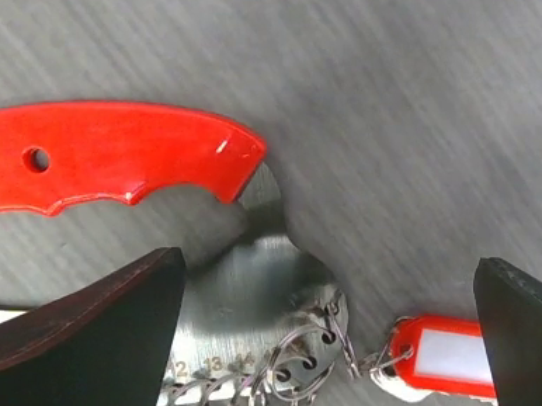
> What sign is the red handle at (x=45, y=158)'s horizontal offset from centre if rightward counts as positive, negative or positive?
Negative
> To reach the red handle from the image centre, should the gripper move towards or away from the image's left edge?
Towards
